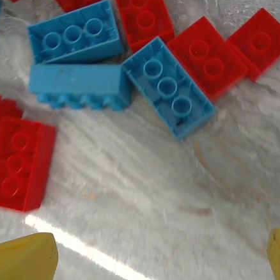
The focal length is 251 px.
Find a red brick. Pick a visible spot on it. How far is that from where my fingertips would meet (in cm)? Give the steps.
Where the fingertips would meet: pixel (162, 241), depth ≈ 9.3 cm
Red brick: pixel (209, 57), depth ≈ 16.4 cm
Forward = object depth - fingertip depth = 16.4 - 9.3 = 7.1 cm
Right of the fingertips ≈ 3.2 cm
Down from the fingertips ≈ -9.4 cm
Distance = √(forward² + right² + down²) = √(7.1² + 3.2² + (-9.4)²) = 12.2 cm
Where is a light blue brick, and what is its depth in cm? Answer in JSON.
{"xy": [168, 86], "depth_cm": 16.8}
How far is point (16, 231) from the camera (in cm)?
19.2
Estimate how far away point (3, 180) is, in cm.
17.5
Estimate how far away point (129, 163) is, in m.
0.186
